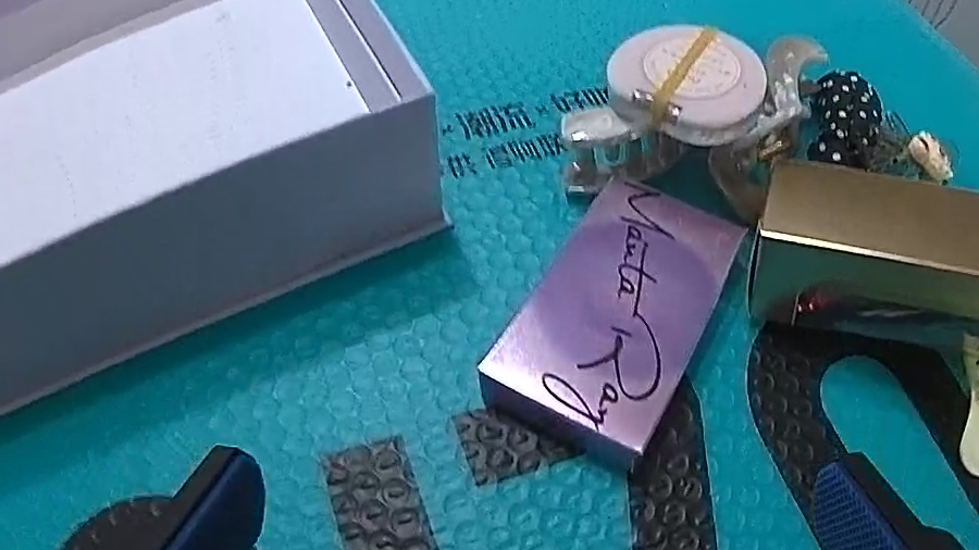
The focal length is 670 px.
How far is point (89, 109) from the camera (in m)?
0.260
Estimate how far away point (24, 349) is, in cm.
15.9
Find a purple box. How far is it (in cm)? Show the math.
Pixel: (592, 357)
Edges: (541, 279), (692, 354)
Span in pixels = √((692 - 541)² + (354 - 279)²) = 169 px
Real span ≈ 4.9 cm
Depth = focal length · real span / span in pixels = 670 · 4.9 / 169 = 19.4 cm
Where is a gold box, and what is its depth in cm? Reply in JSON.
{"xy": [870, 253], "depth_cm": 17.4}
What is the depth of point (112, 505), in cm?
15.9
